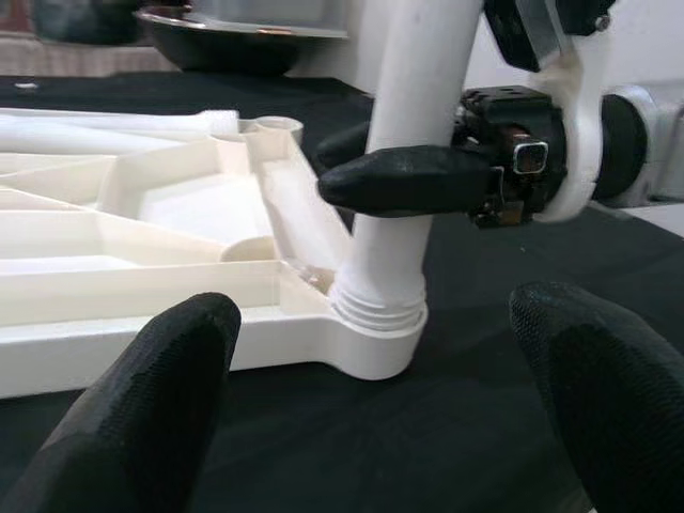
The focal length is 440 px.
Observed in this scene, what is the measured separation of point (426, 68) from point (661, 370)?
133 mm

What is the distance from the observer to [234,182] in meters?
0.411

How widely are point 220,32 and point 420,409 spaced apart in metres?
0.707

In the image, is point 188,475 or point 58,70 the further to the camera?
point 58,70

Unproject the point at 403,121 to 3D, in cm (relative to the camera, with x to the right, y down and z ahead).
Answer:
(2.2, -5.2, 17.3)

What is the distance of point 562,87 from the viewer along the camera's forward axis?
17.7cm

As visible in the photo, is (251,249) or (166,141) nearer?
(251,249)

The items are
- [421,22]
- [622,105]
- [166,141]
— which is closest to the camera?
[421,22]

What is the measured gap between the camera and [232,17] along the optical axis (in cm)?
72.1

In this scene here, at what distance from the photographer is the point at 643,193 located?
0.193m

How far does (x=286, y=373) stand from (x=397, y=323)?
69mm

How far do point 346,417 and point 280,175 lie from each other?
0.271m

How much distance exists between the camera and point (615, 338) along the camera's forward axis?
2.79 inches

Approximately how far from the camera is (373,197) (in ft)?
0.533

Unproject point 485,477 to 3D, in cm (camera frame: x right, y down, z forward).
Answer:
(6.4, 10.4, 20.0)

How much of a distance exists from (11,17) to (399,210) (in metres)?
0.991

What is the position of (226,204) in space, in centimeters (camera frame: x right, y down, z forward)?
(-10.4, -4.1, 37.2)

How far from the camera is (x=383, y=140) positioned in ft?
0.589

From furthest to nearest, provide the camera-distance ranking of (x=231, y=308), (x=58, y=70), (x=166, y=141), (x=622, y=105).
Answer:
(x=58, y=70), (x=166, y=141), (x=622, y=105), (x=231, y=308)

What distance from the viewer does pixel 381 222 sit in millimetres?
192

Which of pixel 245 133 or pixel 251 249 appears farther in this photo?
pixel 245 133

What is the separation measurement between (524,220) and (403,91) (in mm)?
76

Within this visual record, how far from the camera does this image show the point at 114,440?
57mm
